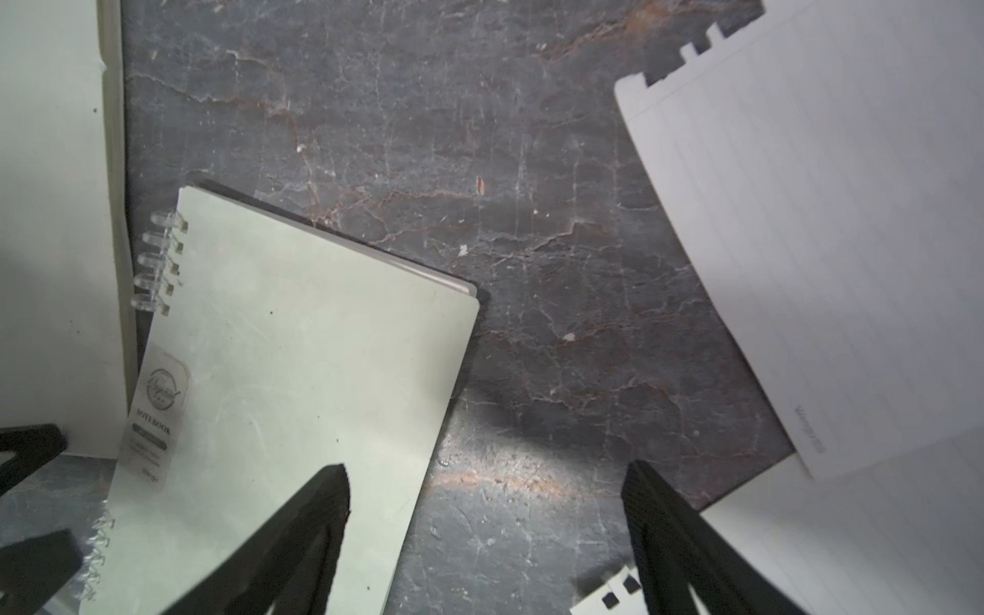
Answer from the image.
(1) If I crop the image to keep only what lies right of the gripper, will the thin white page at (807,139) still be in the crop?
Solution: Yes.
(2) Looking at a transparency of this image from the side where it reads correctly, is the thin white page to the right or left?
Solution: Right.
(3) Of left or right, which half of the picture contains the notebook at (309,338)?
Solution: Left.
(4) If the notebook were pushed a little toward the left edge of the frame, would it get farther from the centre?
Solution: Yes.
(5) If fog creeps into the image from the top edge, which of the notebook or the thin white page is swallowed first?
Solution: The thin white page.
